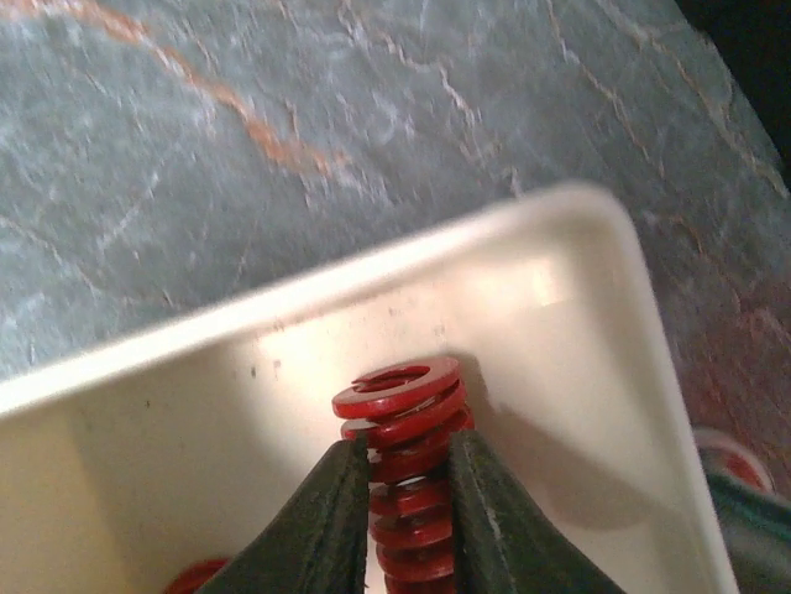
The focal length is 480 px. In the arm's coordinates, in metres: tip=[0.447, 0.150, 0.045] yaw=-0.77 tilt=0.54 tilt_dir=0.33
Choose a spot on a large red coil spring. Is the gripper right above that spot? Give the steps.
Large red coil spring: pixel (408, 407)
Spot straight below the gripper: (396, 460)
Gap right in the picture ≈ 0.002 m
Gap up in the picture ≈ 0.011 m
Picture right, in the arm's axes = (cos(yaw), sin(yaw)) = (cos(-0.77), sin(-0.77)) = (0.718, -0.696)
Picture up, in the arm's axes = (-sin(yaw), cos(yaw)) = (0.696, 0.718)
Move = gap right * picture right + gap up * picture up = 0.002 * (0.718, -0.696) + 0.011 * (0.696, 0.718) = (0.009, 0.007) m
Target = tip + move = (0.447, 0.150) + (0.009, 0.007) = (0.456, 0.157) m
Length of the move = sqrt(0.009^2 + 0.007^2) = 0.011 m
Lined up (within 0.02 m)? 0.011 < 0.02, so yes
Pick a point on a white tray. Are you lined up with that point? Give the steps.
White tray: pixel (177, 433)
Spot straight below the gripper: (396, 460)
Gap right in the picture ≈ -0.047 m
Gap up in the picture ≈ 0.001 m
Picture right, in the arm's axes = (cos(yaw), sin(yaw)) = (cos(-0.77), sin(-0.77)) = (0.718, -0.696)
Picture up, in the arm's axes = (-sin(yaw), cos(yaw)) = (0.696, 0.718)
Move = gap right * picture right + gap up * picture up = -0.047 * (0.718, -0.696) + 0.001 * (0.696, 0.718) = (-0.033, 0.033) m
Target = tip + move = (0.447, 0.150) + (-0.033, 0.033) = (0.414, 0.183) m
Length of the move = sqrt((-0.033)^2 + 0.033^2) = 0.047 m
Lined up (within 0.02 m)? 0.047 >= 0.02, so no
